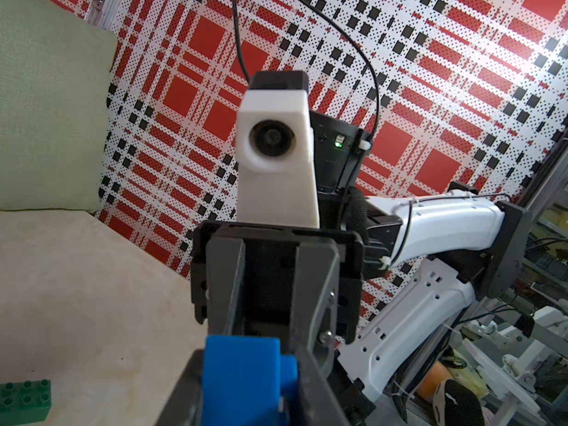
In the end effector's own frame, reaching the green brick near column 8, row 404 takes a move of 237 millimetres to the left, 228 millimetres down and 122 millimetres forward.
